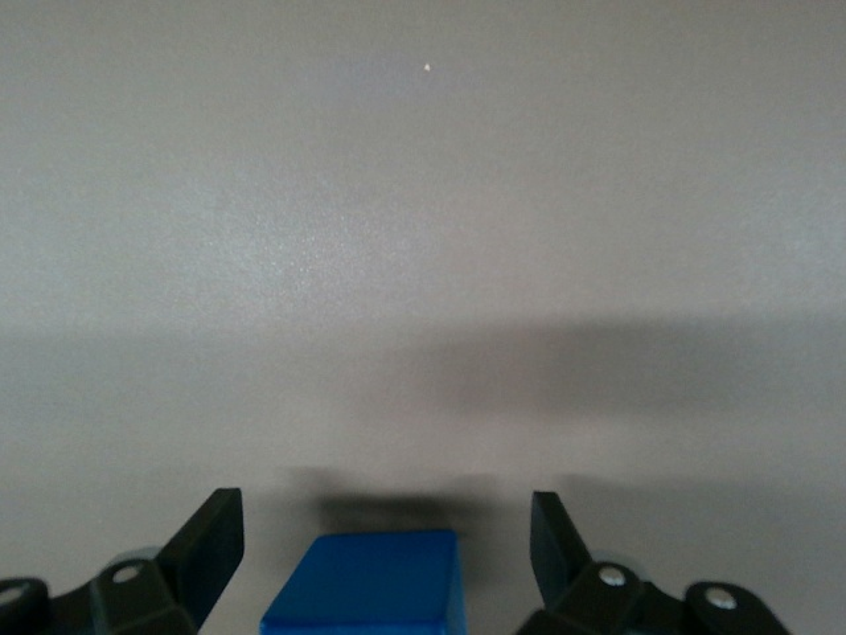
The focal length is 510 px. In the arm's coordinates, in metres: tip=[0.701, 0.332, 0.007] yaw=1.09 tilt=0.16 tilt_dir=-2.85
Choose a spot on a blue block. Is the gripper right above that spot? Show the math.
Blue block: at (357, 582)
Spot straight below the gripper: (396, 496)
Gap right in the picture ≈ -0.006 m
Gap up in the picture ≈ -0.014 m
Picture right, in the arm's axes = (cos(yaw), sin(yaw)) = (cos(1.09), sin(1.09)) = (0.462, 0.887)
Picture up, in the arm's axes = (-sin(yaw), cos(yaw)) = (-0.887, 0.462)
Move = gap right * picture right + gap up * picture up = -0.006 * (0.462, 0.887) + (-0.014) * (-0.887, 0.462) = (0.010, -0.012) m
New position = tip + move = (0.701, 0.332) + (0.010, -0.012) = (0.711, 0.320) m
Length of the move = sqrt(0.010^2 + (-0.012)^2) = 0.016 m
Lined up (within 0.02 m)? 0.016 < 0.02, so yes
